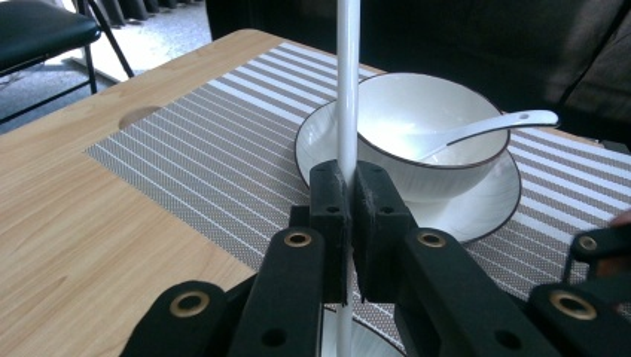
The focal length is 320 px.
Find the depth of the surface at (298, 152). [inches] 10.0
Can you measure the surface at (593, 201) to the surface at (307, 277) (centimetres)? 32.2
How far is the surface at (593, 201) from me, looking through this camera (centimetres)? 27.5
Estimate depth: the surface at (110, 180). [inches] 10.6
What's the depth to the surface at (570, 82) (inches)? 38.6
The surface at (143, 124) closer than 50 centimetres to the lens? yes
